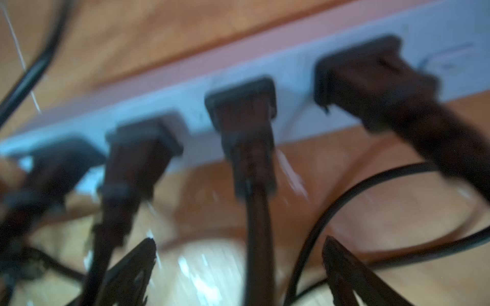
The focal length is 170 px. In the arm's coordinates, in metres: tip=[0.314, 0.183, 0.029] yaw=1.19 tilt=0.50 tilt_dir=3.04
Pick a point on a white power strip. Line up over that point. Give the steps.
White power strip: at (443, 29)
Where the gripper would land: (244, 233)
Error right in the image ≈ 0.082 m
Error up in the image ≈ 0.094 m
Image right, in the arm's axes = (cos(yaw), sin(yaw)) = (cos(1.19), sin(1.19)) = (0.372, 0.928)
Image up, in the arm's axes = (-sin(yaw), cos(yaw)) = (-0.928, 0.372)
Move = error right × image right + error up × image up = 0.082 × (0.372, 0.928) + 0.094 × (-0.928, 0.372) = (-0.057, 0.111) m
Goal = tip + move = (0.314, 0.183) + (-0.057, 0.111) = (0.257, 0.294) m
Distance to move = √((-0.057)² + 0.111²) = 0.125 m
Lined up to begin with (within 0.02 m)? 0.125 ≥ 0.02, so no
